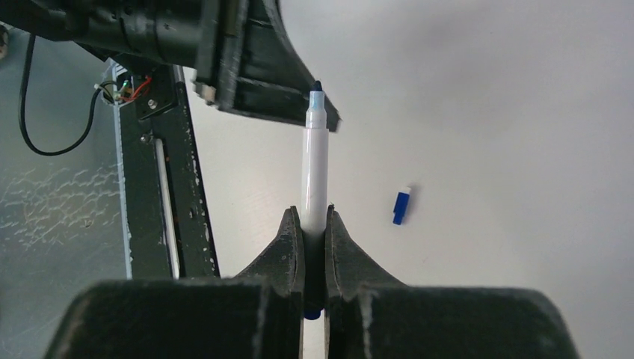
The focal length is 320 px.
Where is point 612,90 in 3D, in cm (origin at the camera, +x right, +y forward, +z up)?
(30.1, 32.7, 9.2)

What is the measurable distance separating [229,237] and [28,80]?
56.4 cm

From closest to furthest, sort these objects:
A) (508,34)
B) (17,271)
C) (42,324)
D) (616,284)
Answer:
(616,284)
(508,34)
(42,324)
(17,271)

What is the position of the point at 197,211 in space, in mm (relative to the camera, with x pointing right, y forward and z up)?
(-162, 424, -42)

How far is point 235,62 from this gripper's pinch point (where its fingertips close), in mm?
121

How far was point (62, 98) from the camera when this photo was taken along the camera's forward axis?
0.571 meters

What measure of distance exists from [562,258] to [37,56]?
90.9 cm

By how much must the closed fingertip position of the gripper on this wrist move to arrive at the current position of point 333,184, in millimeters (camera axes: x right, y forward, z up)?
(17, 233, 11)

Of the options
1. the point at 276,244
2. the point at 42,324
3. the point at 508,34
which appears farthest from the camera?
the point at 42,324

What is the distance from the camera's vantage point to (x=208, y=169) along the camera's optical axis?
0.439 meters

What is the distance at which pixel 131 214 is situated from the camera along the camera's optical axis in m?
0.449

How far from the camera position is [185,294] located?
1.32 inches

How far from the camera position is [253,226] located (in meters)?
0.395

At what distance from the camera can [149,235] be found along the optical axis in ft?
1.408

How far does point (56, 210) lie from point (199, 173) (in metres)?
0.253

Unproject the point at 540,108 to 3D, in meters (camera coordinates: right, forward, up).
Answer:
(0.236, 0.342, 0.076)

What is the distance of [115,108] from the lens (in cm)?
52.2

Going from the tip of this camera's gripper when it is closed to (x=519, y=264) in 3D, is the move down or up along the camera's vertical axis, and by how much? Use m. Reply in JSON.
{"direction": "down", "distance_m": 0.064}

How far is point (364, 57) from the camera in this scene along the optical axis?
421 millimetres

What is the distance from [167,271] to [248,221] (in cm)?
12.4

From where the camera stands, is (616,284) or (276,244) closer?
(276,244)

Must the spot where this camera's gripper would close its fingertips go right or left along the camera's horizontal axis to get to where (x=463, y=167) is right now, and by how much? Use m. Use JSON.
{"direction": "right", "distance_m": 0.156}

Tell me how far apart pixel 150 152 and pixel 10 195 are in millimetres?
284

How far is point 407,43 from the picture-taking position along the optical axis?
410 mm

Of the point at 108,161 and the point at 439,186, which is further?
the point at 108,161

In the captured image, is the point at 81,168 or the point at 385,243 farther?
the point at 81,168

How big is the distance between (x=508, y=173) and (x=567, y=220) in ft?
0.221
